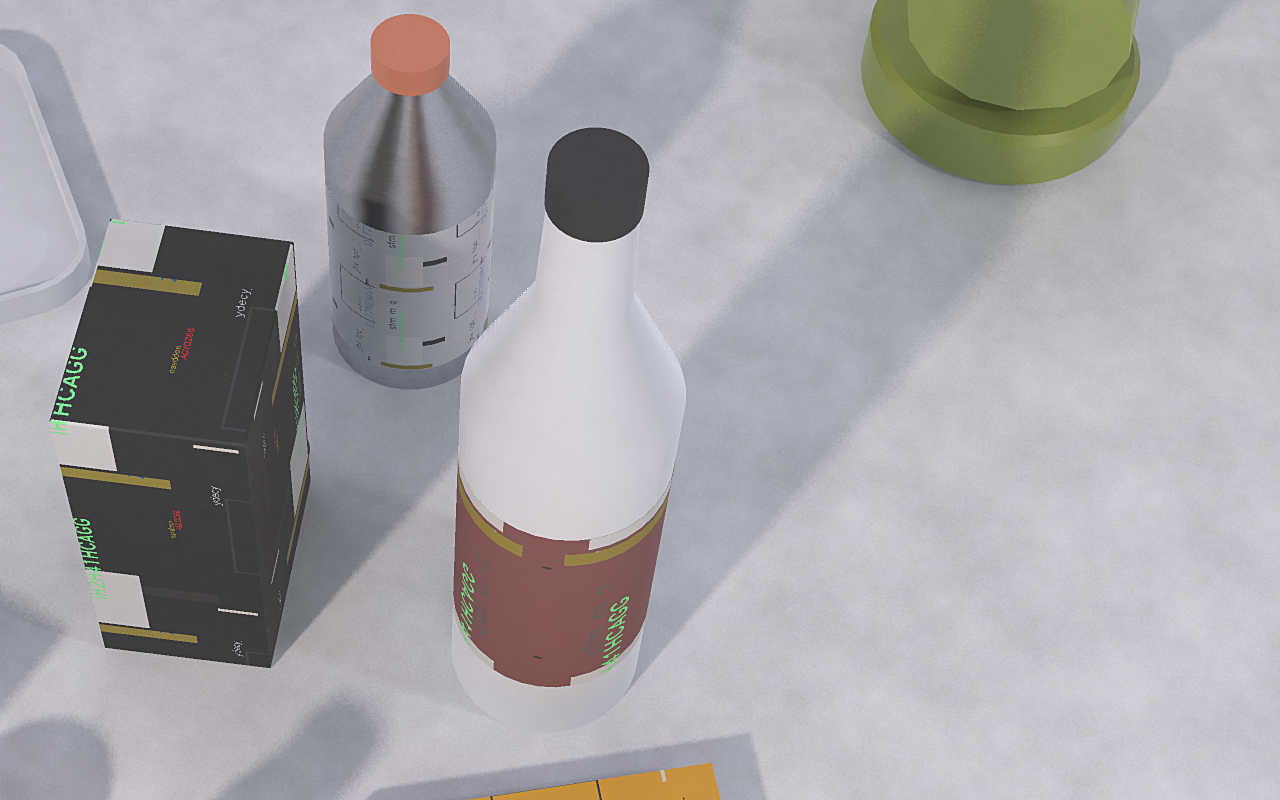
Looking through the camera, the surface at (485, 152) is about 33.6 inches away.
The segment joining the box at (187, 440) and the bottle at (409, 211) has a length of 6.2 inches.
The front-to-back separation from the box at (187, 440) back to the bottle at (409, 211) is 4.5 inches.
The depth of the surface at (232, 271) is 30.3 inches.
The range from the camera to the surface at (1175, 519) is 37.1 inches.
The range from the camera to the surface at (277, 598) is 33.7 inches.
